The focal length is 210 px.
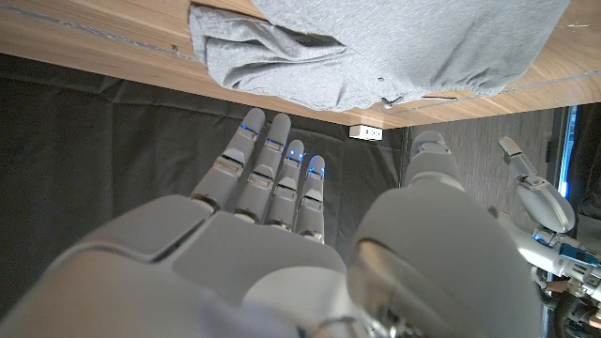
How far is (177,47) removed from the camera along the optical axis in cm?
37.6

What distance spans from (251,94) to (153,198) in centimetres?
39.7

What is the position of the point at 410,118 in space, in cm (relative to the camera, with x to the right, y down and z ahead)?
(40.7, -18.3, 74.2)

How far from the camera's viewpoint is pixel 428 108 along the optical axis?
61.5 centimetres

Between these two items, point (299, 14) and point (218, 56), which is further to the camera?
point (218, 56)

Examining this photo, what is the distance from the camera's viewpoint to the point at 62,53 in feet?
1.449

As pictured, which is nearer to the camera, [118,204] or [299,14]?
[299,14]

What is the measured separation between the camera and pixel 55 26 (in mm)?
345

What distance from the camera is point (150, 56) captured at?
42.5 cm

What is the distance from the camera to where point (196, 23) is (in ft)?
0.972

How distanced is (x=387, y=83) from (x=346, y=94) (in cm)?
9.8

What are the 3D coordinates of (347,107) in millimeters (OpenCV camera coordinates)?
(146, -177, 594)

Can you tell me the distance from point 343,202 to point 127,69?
0.833 metres

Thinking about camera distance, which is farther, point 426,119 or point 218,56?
point 426,119

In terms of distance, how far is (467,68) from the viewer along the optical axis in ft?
1.134

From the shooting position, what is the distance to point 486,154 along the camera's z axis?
64.81 inches

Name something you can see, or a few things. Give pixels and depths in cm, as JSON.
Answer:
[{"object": "bunched shorts", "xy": [377, 47], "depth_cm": 31.6}]

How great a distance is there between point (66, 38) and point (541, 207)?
0.783 m
